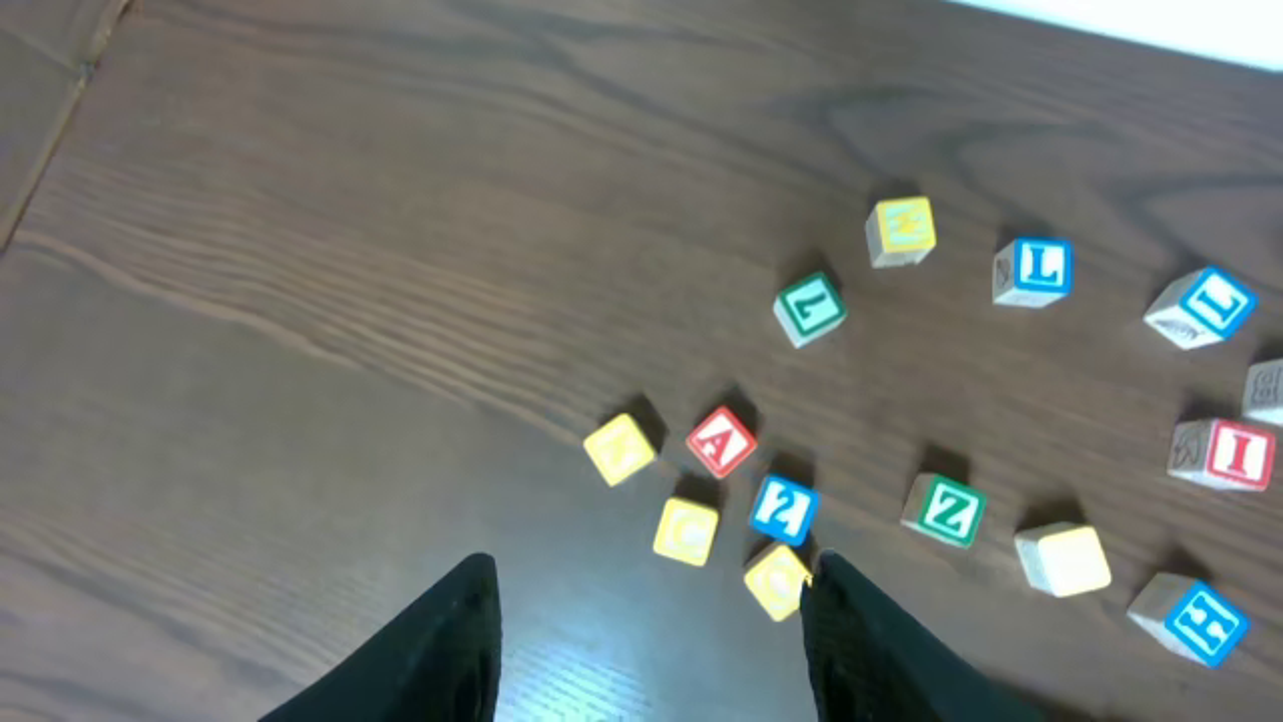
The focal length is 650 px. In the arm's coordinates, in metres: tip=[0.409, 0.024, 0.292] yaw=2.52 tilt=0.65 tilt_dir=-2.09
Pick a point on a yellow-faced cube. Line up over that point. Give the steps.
Yellow-faced cube: at (622, 452)
Spot straight below the gripper: (680, 517)
Gap right in the picture ≈ -0.033 m
Gap up in the picture ≈ 0.036 m
Picture right, in the arm's axes = (cos(yaw), sin(yaw)) = (cos(2.52), sin(2.52)) = (-0.813, 0.582)
Picture up, in the arm's axes = (-sin(yaw), cos(yaw)) = (-0.582, -0.813)
Move = gap right · picture right + gap up · picture up = -0.033 · (-0.813, 0.582) + 0.036 · (-0.582, -0.813) = (0.006, -0.048) m
New position = tip + move = (0.409, 0.024) + (0.006, -0.048) = (0.415, -0.024) m
Length of the move = √(0.006² + (-0.048)²) = 0.048 m
Lined up already (within 0.02 m)? 0.048 ≥ 0.02, so no
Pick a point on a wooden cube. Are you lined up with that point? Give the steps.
Wooden cube: at (1057, 548)
Spot straight below the gripper: (680, 517)
Gap right in the picture ≈ 0.196 m
Gap up in the picture ≈ -0.015 m
Picture right, in the arm's axes = (cos(yaw), sin(yaw)) = (cos(2.52), sin(2.52)) = (-0.813, 0.582)
Picture up, in the arm's axes = (-sin(yaw), cos(yaw)) = (-0.582, -0.813)
Move = gap right · picture right + gap up · picture up = 0.196 · (-0.813, 0.582) + (-0.015) · (-0.582, -0.813) = (-0.151, 0.126) m
New position = tip + move = (0.409, 0.024) + (-0.151, 0.126) = (0.258, 0.150) m
Length of the move = √((-0.151)² + 0.126²) = 0.197 m
Lined up (within 0.02 m)? 0.197 ≥ 0.02, so no
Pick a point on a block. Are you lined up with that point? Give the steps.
Block: at (1177, 610)
Spot straight below the gripper: (680, 517)
Gap right in the picture ≈ 0.251 m
Gap up in the picture ≈ -0.044 m
Picture right, in the arm's axes = (cos(yaw), sin(yaw)) = (cos(2.52), sin(2.52)) = (-0.813, 0.582)
Picture up, in the arm's axes = (-sin(yaw), cos(yaw)) = (-0.582, -0.813)
Move = gap right · picture right + gap up · picture up = 0.251 · (-0.813, 0.582) + (-0.044) · (-0.582, -0.813) = (-0.178, 0.182) m
New position = tip + move = (0.409, 0.024) + (-0.178, 0.182) = (0.231, 0.206) m
Length of the move = √((-0.178)² + 0.182²) = 0.255 m
Lined up (within 0.02 m)? 0.255 ≥ 0.02, so no
